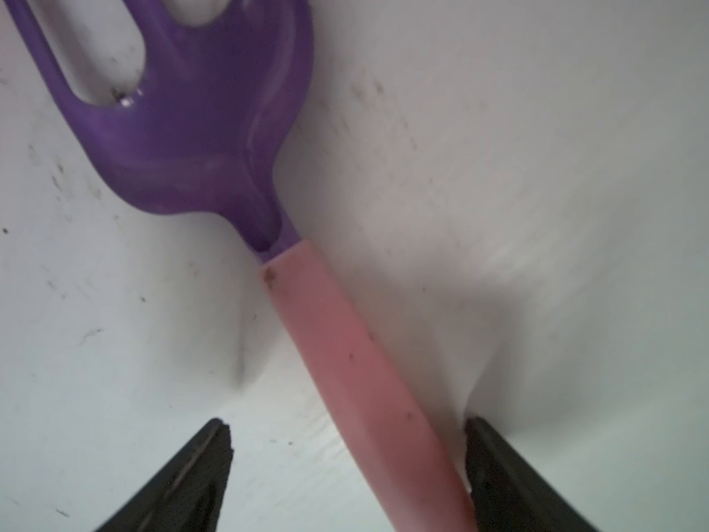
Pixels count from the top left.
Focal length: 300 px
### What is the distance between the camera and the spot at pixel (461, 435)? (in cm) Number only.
10.1

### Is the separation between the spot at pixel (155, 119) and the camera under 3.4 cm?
No

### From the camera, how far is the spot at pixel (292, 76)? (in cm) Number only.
7.1

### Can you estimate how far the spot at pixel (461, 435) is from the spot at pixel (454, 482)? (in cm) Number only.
1.3

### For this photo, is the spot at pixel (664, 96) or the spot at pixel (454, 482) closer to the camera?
spot at pixel (664, 96)

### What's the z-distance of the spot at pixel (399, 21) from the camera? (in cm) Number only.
6.9

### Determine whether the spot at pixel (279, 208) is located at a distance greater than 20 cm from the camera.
No

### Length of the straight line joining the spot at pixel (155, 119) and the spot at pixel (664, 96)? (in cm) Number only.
11.9

